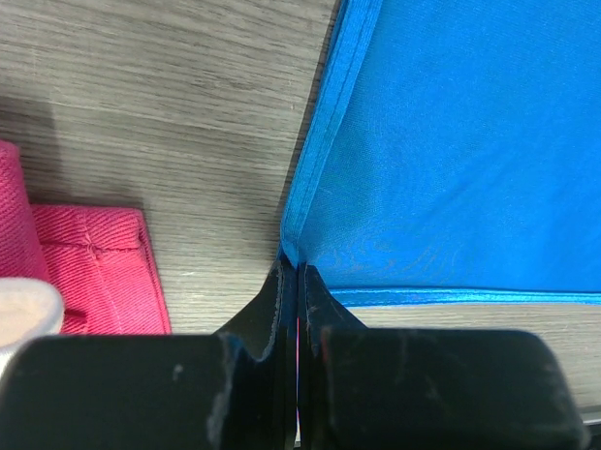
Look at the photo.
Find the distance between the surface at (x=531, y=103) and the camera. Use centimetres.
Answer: Close to 13.1 centimetres.
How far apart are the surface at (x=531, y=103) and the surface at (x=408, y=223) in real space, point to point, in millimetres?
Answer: Somewhere around 61 millimetres.
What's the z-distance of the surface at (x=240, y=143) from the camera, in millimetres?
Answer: The camera is 118 millimetres from the surface at (x=240, y=143).
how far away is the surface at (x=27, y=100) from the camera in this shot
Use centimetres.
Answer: Estimated at 9.7 centimetres.
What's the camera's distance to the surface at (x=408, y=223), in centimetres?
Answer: The camera is 15.5 centimetres from the surface at (x=408, y=223).
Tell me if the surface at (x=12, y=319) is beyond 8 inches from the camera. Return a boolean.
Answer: False
